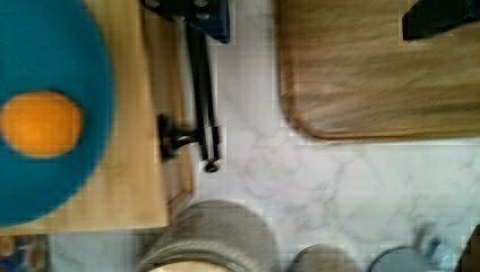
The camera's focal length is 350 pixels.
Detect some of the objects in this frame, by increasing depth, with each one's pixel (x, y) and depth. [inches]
- orange fruit: [45, 124], 10.7 in
- blue plate: [56, 45], 12.4 in
- gray canister: [228, 235], 13.4 in
- wooden tray: [348, 70], 16.3 in

